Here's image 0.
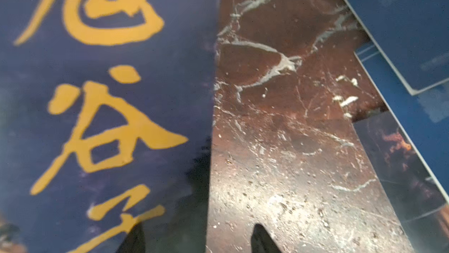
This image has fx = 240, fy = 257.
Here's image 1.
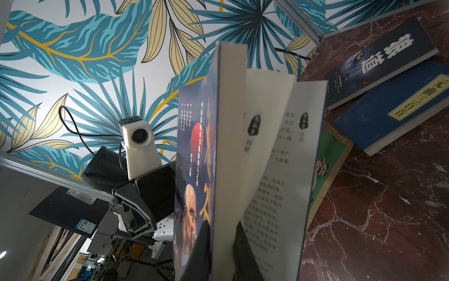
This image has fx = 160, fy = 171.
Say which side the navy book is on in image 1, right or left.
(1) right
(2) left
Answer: (1)
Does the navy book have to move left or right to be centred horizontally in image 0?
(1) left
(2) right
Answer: (1)
